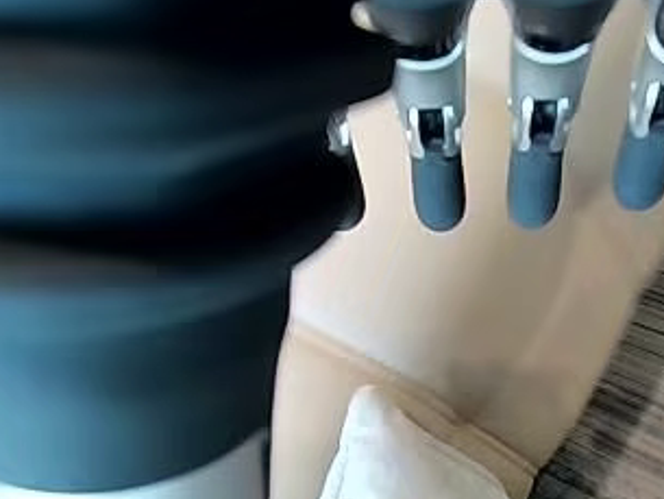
range to the point at 456,186 (cm)	18.6
the point at 329,123 range from camera (cm)	7.1
lens-to-point at 578,282 distance (cm)	68.1
estimated depth of the point at 366,404 (cm)	40.7
measured distance the point at 329,123 to the point at 517,297 (cm)	56.3
camera proximity the point at 517,297 vs the point at 207,103	point at 207,103
sensor-to-point at 588,419 distance (cm)	61.2
distance the point at 366,404 to the point at 456,186 (cm)	24.8
